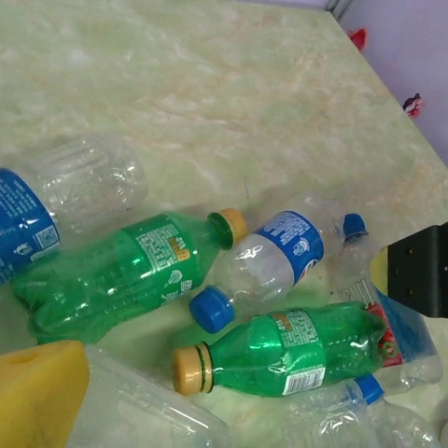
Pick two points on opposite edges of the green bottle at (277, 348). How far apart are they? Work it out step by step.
Physical span ≈ 5.3 cm
Opposite edges: (270, 313), (287, 394)
Apparent span = √((287 - 270)² + (394 - 313)²) = 83 px
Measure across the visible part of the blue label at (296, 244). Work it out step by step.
Physical span ≈ 5.0 cm
Opposite edges: (275, 217), (312, 266)
Apparent span = √((312 - 275)² + (266 - 217)²) = 61 px
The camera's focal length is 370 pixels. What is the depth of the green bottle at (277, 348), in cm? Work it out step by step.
Depth = focal length × physical span / apparent span = 370 × 5.3 / 83 = 23.6 cm
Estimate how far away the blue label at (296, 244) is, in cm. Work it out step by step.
Depth = focal length × physical span / apparent span = 370 × 5.0 / 61 = 30.3 cm
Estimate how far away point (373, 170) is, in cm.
48.0
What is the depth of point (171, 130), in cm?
36.6
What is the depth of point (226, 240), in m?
0.287
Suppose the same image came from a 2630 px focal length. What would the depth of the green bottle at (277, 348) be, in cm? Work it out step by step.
Depth = focal length × physical span / apparent span = 2630 × 5.3 / 83 = 167.9 cm
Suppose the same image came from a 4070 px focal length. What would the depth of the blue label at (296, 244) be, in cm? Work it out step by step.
Depth = focal length × physical span / apparent span = 4070 × 5.0 / 61 = 333.6 cm
